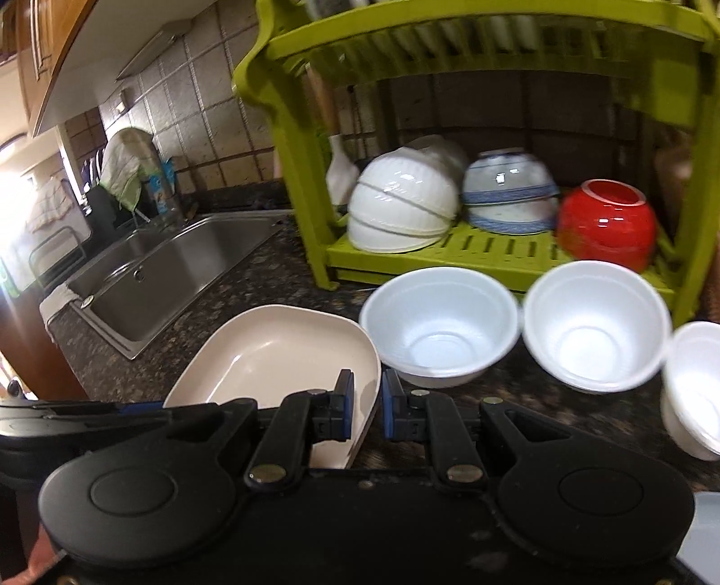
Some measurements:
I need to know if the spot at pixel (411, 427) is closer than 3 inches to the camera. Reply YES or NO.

NO

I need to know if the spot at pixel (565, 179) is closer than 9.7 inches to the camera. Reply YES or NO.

NO

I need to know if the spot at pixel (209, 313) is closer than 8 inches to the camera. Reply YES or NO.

NO

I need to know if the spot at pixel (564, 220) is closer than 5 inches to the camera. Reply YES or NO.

NO

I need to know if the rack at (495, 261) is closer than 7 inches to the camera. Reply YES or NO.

NO

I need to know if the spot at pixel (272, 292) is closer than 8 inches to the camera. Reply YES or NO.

NO

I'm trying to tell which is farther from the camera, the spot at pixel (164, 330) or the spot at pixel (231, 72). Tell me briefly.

The spot at pixel (231, 72), by depth.

